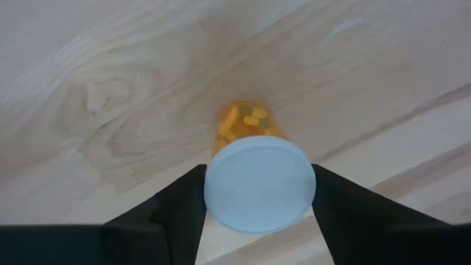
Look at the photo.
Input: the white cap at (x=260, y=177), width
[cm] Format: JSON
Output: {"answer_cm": 4.3}
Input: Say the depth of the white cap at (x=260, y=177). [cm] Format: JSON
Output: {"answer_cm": 9.0}
